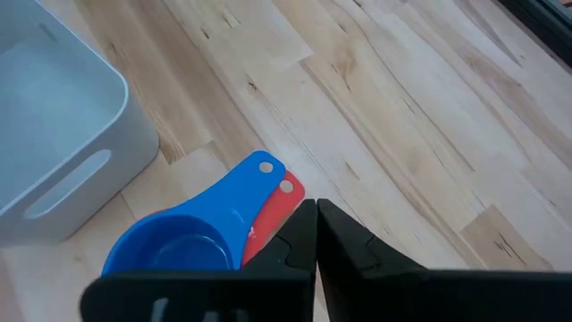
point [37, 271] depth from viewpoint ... 218 mm.
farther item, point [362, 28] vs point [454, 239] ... Point [362, 28].
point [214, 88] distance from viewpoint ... 277 mm.
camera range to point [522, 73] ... 304 mm.
